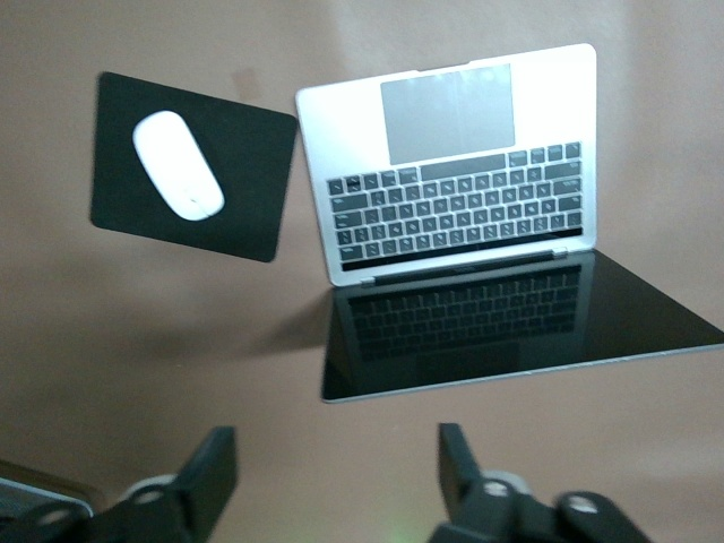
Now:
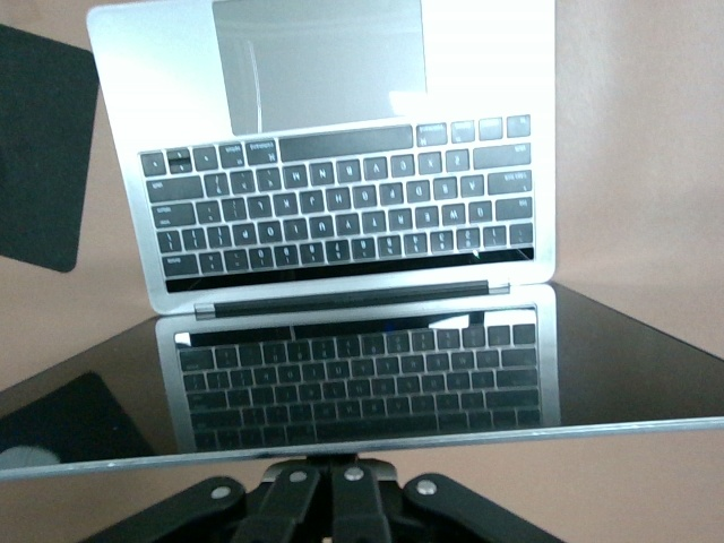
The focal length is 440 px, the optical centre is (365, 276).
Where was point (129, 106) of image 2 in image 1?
[321, 150]
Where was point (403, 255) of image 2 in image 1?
[499, 237]
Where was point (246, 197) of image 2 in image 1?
[397, 205]
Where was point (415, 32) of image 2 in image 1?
[508, 95]
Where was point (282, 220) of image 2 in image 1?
[420, 219]
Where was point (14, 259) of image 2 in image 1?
[234, 256]
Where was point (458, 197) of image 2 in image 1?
[534, 198]
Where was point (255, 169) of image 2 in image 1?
[403, 186]
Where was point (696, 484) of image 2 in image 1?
[686, 376]
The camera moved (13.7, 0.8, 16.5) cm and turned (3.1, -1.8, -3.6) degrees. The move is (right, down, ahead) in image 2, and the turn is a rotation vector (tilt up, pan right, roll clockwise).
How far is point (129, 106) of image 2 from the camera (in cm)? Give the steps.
In image 1: (321, 150)
Lens distortion: small
With the camera's turn undone = (321, 150) rotated by (-3.1, 1.8, 3.6) degrees = (343, 174)
Disparity in x = 343 - 129 = 214 px
Pixels from centre = 343 - 365 = -22 px
Depth = (focal length × move right - pixels from centre × move ahead) / disparity = (440 × 13.7 - (-22) × 16.5) / 214 = (6028 - (-363)) / 214 = 6391 / 214 = 29.9 cm
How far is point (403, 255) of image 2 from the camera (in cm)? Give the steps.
In image 1: (499, 237)
Lens distortion: small
With the camera's turn undone = (499, 237) rotated by (-3.1, 1.8, 3.6) degrees = (515, 270)
Disparity in x = 515 - 403 = 112 px
Pixels from centre = 515 - 365 = 150 px
Depth = (focal length × move right - pixels from centre × move ahead) / disparity = (440 × 13.7 - 150 × 16.5) / 112 = (6028 - 2475) / 112 = 3553 / 112 = 31.7 cm
